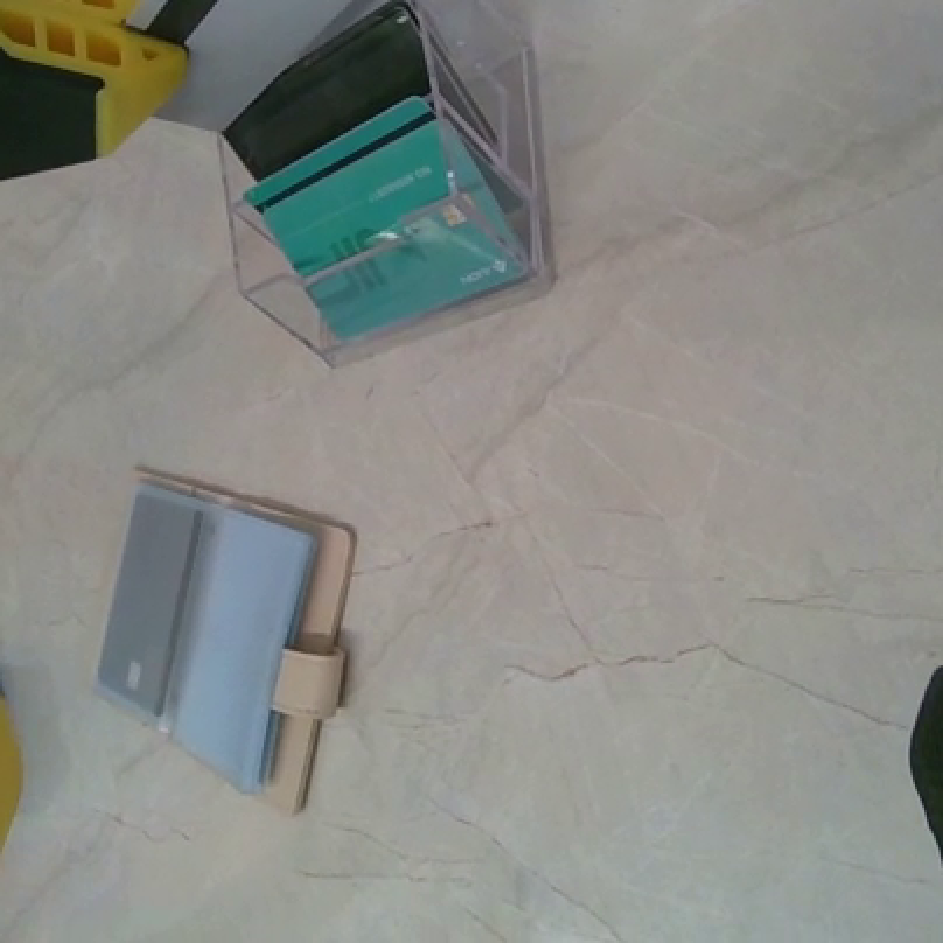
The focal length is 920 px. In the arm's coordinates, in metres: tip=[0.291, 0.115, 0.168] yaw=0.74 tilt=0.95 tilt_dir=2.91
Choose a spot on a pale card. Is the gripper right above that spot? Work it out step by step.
Pale card: at (257, 22)
Going straight down, the gripper lands at: (898, 679)
Error right in the picture ≈ -0.136 m
Error up in the picture ≈ 0.193 m
Picture right, in the arm's axes = (cos(yaw), sin(yaw)) = (cos(0.74), sin(0.74)) = (0.738, 0.674)
Picture up, in the arm's axes = (-sin(yaw), cos(yaw)) = (-0.674, 0.738)
Move = error right * picture right + error up * picture up = -0.136 * (0.738, 0.674) + 0.193 * (-0.674, 0.738) = (-0.230, 0.051) m
Goal = tip + move = (0.291, 0.115) + (-0.230, 0.051) = (0.061, 0.166) m
Length of the move = sqrt((-0.230)^2 + 0.051^2) = 0.236 m
Lined up (within 0.02 m)? 0.236 >= 0.02, so no
